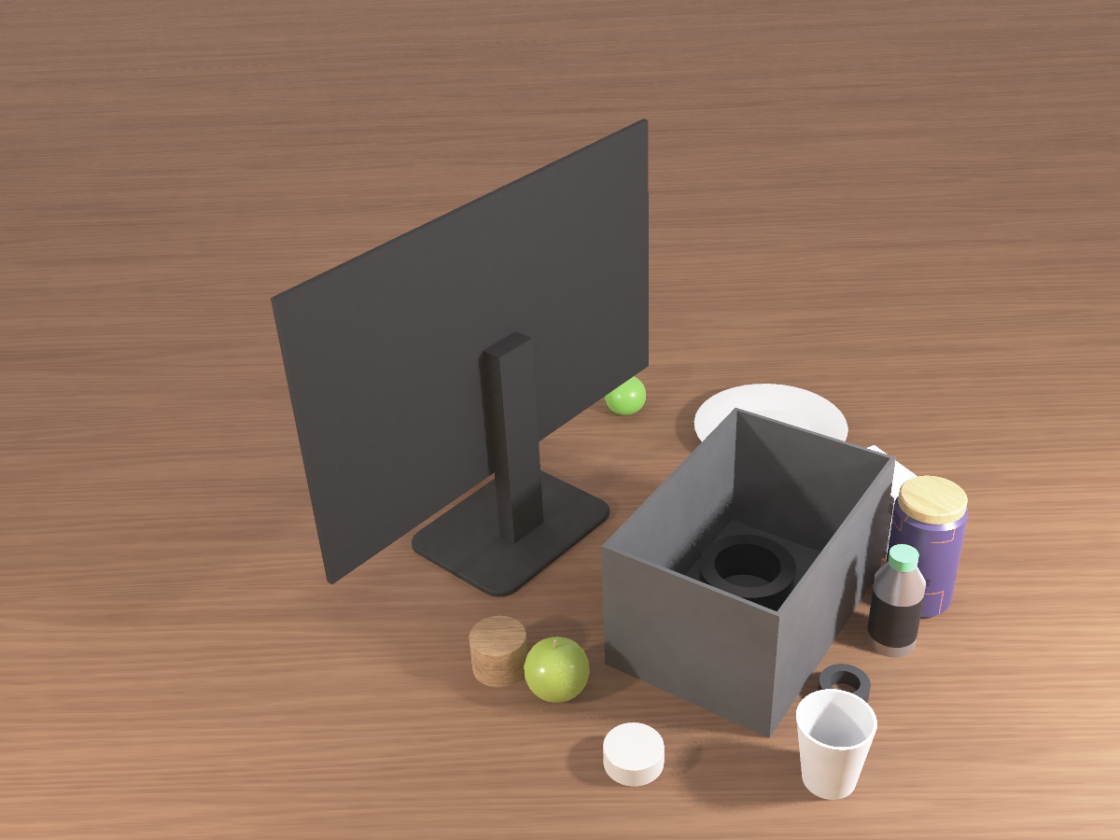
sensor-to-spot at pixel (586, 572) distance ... 1.46 metres
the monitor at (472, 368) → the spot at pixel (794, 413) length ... 0.57 metres
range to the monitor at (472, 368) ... 1.35 metres
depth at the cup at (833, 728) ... 1.19 metres
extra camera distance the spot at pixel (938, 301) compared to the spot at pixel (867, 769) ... 0.78 metres
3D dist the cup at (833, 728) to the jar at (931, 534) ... 0.25 metres
